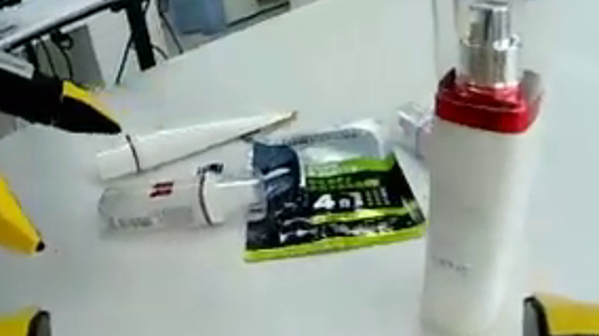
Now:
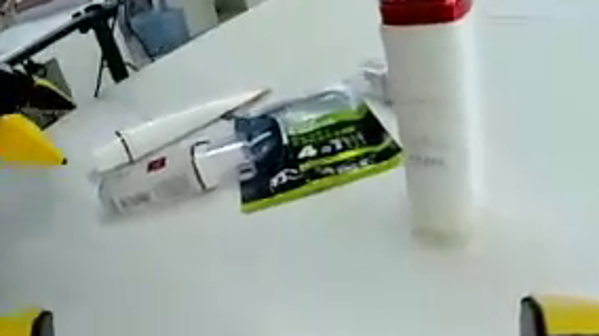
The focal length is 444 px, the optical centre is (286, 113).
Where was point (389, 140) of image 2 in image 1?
[413, 206]
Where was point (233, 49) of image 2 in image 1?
[264, 57]
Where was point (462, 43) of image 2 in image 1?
[522, 157]
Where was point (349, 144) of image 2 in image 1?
[369, 201]
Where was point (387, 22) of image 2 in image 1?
[443, 114]
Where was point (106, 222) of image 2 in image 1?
[106, 237]
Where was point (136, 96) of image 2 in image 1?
[155, 93]
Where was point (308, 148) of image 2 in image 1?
[326, 198]
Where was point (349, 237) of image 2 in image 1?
[352, 315]
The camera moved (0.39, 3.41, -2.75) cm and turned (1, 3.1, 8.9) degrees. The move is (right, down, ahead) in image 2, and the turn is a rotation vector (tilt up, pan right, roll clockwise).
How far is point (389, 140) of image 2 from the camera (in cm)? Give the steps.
Match in image 1: (413, 206)
Lens distortion: small
Without the rotation = (413, 206) rotated by (-1, -3.1, -8.9) degrees = (401, 194)
Parallax in y = 194 - 140 = 54 px
Pixels from centre = 194 - 113 = 81 px
Depth = (focal length * move down - pixels from centre * move ahead) / parallax = (444 * 3.41 - 81 * (-2.75)) / 54 = (1514.04 - (-222.75)) / 54 = 1736.79 / 54 = 32.2 cm
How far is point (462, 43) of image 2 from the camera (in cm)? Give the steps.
Match in image 1: (522, 157)
Lens distortion: too large to triangulate
Estimated depth ≈ 17.0 cm
